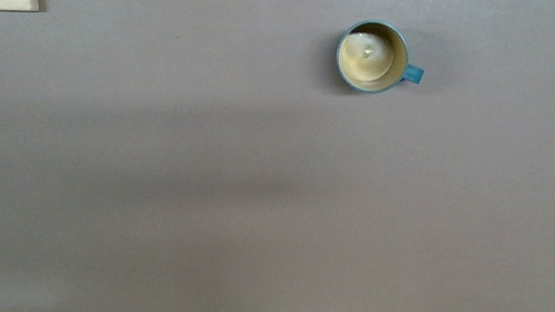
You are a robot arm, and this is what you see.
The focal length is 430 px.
How much jaw opening does the cup require? No need to be exact. Write numbers in words.
Nine centimetres
